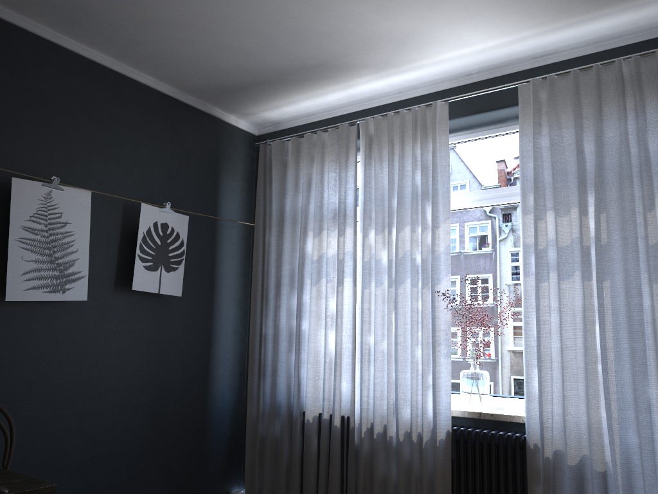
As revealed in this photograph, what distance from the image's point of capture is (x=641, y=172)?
2.92m

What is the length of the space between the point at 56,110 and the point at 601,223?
10.3 ft

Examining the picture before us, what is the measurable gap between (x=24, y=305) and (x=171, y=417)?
4.23 ft

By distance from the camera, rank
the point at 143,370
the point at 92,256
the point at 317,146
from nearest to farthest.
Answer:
the point at 92,256 < the point at 143,370 < the point at 317,146

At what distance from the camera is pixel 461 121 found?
384cm

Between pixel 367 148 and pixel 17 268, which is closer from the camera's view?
pixel 17 268

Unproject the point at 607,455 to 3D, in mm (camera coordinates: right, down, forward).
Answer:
(1404, 1002, 2872)

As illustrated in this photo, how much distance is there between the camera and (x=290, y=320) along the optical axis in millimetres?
4148

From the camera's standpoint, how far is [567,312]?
120 inches

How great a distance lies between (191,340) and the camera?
4.11 meters

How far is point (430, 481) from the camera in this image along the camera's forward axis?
11.1 ft

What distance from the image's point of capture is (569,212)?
10.2 ft

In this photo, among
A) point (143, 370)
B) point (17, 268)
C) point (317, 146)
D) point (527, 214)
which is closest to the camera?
point (17, 268)

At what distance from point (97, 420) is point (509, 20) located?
3.33 m

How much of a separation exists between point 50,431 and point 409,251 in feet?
7.78

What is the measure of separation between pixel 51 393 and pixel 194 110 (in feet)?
7.26

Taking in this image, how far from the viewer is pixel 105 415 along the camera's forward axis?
11.5 feet

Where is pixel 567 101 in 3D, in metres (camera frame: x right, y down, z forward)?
(1.35, -0.88, 3.24)

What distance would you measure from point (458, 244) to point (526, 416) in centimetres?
124

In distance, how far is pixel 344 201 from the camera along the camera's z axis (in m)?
4.00

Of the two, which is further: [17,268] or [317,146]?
[317,146]

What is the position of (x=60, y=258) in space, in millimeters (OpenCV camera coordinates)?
(-1522, 12, 3232)

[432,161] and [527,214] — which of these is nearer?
[527,214]
